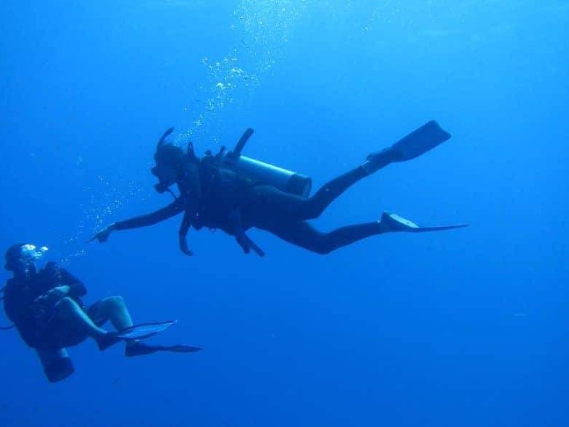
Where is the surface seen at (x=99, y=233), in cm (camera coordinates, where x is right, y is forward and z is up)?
(-274, 725, -30)

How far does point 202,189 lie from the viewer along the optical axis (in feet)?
21.1

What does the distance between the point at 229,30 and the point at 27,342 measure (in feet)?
142

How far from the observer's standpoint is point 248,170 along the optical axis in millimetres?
6771

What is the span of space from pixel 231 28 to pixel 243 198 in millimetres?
42904

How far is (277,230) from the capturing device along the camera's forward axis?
658 centimetres

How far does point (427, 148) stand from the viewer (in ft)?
20.3

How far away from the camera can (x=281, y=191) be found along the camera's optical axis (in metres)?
6.42

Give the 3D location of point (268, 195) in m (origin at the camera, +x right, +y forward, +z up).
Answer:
(-0.21, 6.32, 0.23)

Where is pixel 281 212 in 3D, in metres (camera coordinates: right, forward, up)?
(-0.04, 6.28, 0.01)

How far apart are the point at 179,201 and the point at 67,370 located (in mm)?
3330

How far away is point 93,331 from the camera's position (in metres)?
6.30

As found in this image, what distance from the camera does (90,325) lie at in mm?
6332

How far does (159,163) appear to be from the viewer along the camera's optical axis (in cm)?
695

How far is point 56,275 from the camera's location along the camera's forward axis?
7104 mm
